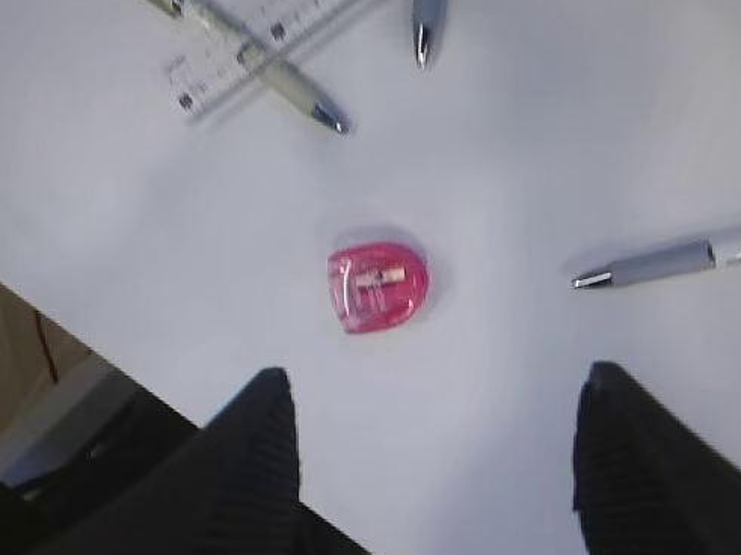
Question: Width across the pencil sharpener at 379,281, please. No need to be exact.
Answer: 4cm.

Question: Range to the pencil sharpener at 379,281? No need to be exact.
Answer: 31cm.

